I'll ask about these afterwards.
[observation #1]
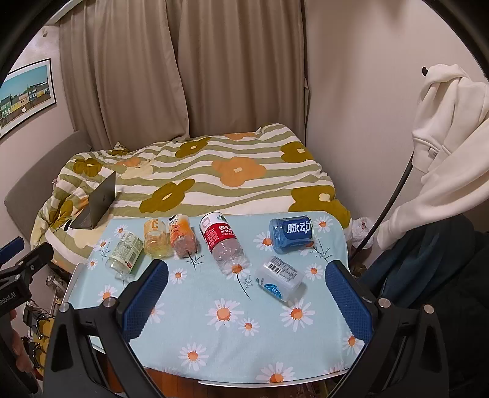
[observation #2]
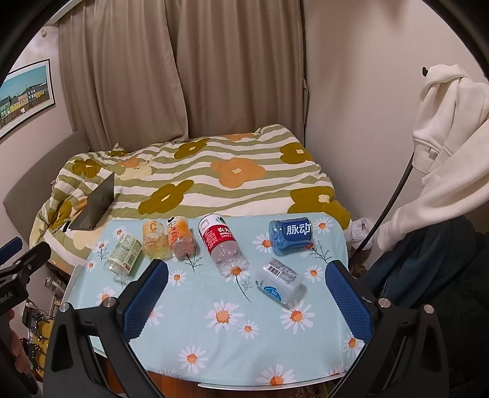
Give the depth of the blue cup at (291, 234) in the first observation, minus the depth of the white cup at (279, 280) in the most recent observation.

0.082 m

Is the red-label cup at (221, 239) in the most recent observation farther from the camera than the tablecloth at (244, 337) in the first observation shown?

Yes

